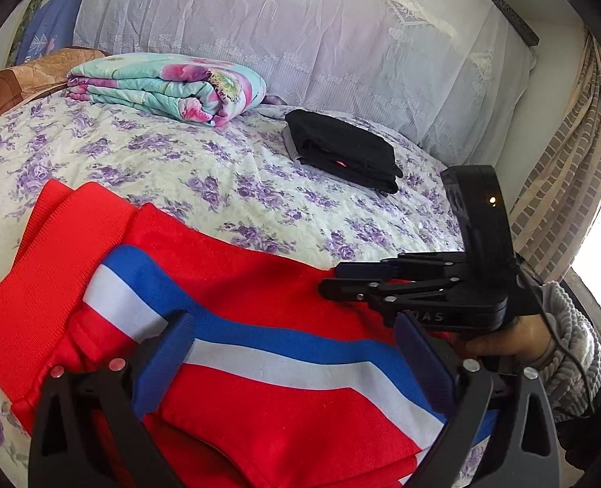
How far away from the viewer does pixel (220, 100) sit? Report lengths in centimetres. I'd estimate 36.8 centimetres.
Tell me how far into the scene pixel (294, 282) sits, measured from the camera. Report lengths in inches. 6.9 inches or so.
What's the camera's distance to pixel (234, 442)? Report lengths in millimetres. Pixel (234, 442) sits about 74 millimetres away.
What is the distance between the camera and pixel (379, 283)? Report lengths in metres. Looks like 0.168 metres.
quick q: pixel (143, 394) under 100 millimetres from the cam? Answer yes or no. yes
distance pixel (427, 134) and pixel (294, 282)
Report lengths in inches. They're about 34.4 inches apart.
